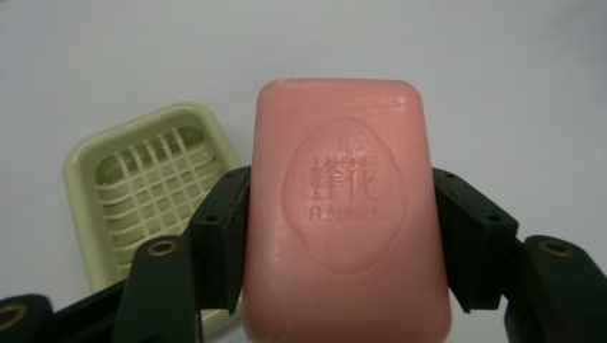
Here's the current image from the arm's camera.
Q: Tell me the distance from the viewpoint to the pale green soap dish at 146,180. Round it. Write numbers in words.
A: Eighteen centimetres.
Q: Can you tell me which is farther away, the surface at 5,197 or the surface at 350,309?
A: The surface at 5,197.
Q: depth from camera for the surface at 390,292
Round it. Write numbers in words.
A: Seven centimetres.
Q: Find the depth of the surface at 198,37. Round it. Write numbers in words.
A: Twenty-five centimetres.
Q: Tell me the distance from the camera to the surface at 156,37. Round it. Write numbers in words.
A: Twenty-five centimetres.
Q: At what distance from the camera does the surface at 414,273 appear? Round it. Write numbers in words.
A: Seven centimetres.
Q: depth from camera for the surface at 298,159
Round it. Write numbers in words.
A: Eight centimetres.
